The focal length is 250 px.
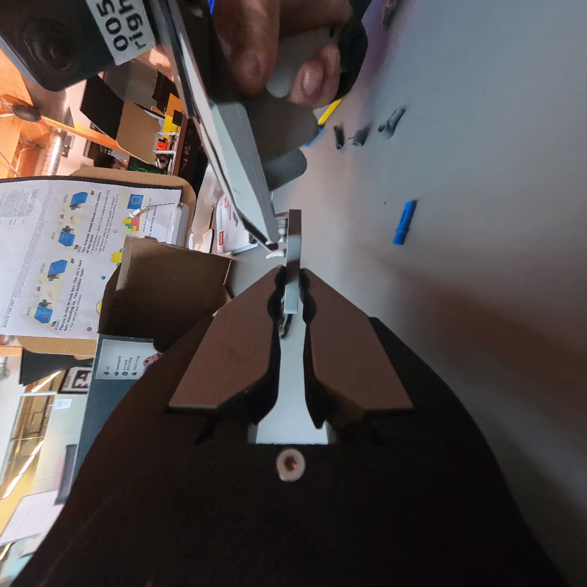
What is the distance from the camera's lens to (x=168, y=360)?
7.7cm

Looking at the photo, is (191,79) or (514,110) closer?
(514,110)

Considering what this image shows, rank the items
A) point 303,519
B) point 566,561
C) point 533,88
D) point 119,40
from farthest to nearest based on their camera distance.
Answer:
point 119,40
point 533,88
point 566,561
point 303,519

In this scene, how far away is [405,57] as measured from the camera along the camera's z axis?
161mm

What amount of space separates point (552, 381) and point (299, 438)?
0.498 ft

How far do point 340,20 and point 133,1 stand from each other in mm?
119

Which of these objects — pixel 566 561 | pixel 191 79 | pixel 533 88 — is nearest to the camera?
pixel 566 561

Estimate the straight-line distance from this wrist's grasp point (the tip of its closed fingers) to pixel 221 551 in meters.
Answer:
0.126

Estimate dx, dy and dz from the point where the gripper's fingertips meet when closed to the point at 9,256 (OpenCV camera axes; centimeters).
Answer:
(-48.6, -4.7, 26.9)

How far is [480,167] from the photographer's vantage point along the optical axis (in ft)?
0.370

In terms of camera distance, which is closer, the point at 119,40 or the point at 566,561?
the point at 566,561

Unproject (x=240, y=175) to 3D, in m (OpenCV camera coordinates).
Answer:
(-0.026, -0.058, 0.120)

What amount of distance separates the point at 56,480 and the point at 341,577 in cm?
639.5

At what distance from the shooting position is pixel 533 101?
0.100 meters

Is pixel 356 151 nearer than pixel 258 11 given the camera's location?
No

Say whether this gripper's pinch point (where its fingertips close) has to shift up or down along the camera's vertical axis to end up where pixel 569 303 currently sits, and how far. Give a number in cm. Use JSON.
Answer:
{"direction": "down", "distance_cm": 1.8}

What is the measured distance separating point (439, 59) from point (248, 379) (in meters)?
0.198

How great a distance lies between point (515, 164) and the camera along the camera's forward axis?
0.102 metres

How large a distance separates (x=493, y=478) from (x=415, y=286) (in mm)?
91

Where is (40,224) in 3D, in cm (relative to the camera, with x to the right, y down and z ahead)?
(-44.4, -12.1, 43.3)

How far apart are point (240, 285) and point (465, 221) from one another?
27.1 cm

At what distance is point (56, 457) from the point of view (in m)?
4.278

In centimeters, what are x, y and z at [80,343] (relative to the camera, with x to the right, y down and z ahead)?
(-33.7, 7.9, 38.9)

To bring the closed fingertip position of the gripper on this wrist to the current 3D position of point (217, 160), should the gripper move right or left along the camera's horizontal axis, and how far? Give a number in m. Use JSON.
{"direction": "left", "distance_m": 0.045}

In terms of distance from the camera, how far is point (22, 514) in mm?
2866

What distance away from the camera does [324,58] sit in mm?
146

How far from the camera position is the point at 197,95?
12.5 centimetres
